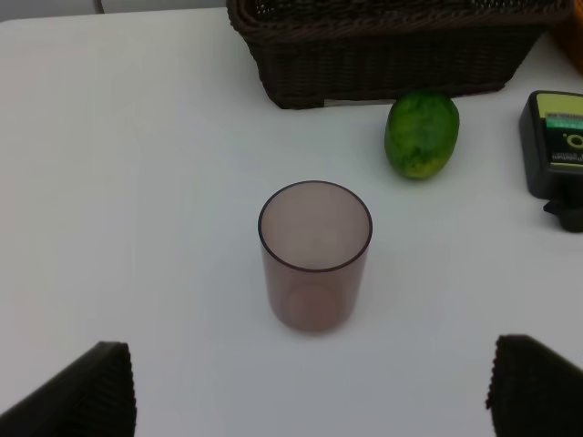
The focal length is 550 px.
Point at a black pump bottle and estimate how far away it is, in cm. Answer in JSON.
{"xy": [556, 147], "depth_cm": 45.3}
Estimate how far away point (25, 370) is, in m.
0.39
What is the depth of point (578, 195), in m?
0.44
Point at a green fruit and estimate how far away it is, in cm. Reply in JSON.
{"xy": [421, 134], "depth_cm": 44.8}
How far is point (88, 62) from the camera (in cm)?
59.3
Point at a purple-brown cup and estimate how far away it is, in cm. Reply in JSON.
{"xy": [316, 256], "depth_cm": 38.9}
